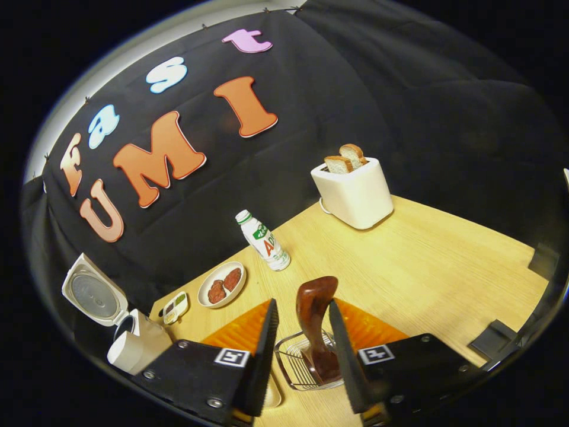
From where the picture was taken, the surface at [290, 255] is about 52.3 centimeters away.
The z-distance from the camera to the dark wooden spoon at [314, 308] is 11.2 centimeters.
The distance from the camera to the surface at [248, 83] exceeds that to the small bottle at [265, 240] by 14.0 centimeters.
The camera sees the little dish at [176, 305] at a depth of 56.1 centimeters.
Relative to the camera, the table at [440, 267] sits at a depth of 22.6 centimeters.
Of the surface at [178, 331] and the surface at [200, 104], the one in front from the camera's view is the surface at [178, 331].
